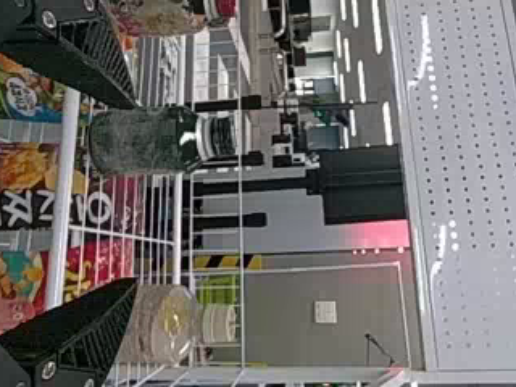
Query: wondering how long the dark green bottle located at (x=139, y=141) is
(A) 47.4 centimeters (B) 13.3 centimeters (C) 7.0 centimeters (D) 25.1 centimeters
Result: B
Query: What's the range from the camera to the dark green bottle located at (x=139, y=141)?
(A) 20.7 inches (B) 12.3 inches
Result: B
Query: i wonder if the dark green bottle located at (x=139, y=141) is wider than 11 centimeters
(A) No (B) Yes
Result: A
